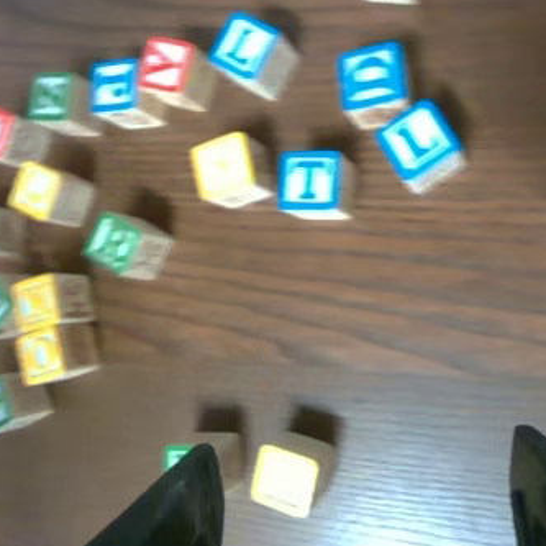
Q: Which word wrongly describes where the yellow block at (284, 471) is relative to the yellow-faced wooden cube at (51, 295), left or right?
A: Left.
Q: Going straight to the yellow-faced wooden cube at (51, 295) from the yellow block at (284, 471), does the wrist move toward the image's left or right side?
A: Left.
